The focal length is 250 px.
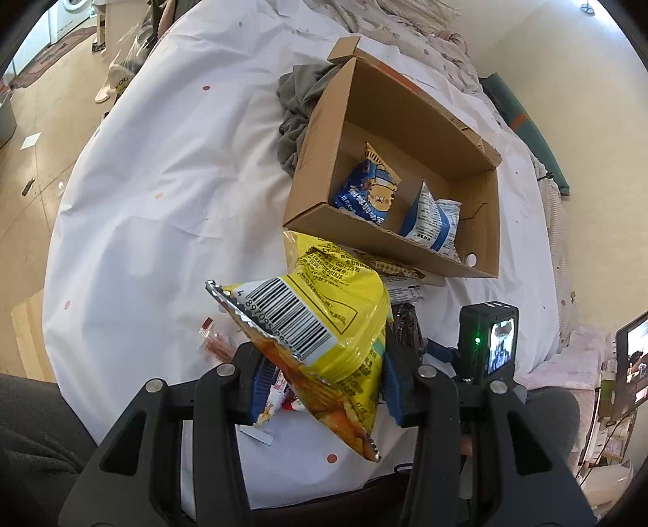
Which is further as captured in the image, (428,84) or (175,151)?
(428,84)

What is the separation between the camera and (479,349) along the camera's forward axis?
146 millimetres

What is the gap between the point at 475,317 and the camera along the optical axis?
0.496 ft

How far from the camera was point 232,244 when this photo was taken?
0.726 feet

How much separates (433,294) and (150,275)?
0.34m

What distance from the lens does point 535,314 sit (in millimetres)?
441

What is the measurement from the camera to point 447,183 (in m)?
0.39

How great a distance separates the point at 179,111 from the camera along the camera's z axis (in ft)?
0.73

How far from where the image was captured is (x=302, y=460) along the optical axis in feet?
0.59

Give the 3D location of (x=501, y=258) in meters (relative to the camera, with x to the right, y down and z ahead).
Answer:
(0.366, -0.003, 0.426)

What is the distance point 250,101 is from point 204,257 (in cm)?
22.0

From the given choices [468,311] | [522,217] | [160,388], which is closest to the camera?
[160,388]

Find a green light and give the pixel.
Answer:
(478, 340)

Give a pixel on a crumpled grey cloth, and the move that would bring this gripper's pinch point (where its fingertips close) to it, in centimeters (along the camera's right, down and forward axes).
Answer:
(300, 106), offset (-3.2, -23.7, 15.2)

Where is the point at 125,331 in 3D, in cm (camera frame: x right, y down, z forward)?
(-16.8, 6.0, 15.3)

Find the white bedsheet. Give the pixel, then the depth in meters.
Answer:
[162,183], 0.206 meters

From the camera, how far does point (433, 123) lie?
0.27 meters

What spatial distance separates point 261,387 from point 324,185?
13.7cm

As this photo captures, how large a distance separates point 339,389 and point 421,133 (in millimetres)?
330

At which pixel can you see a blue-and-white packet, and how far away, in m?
[431,217], 0.293 m

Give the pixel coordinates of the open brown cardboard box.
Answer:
[478,260]

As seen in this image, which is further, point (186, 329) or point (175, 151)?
point (175, 151)

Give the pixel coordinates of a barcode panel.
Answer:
(324, 324)
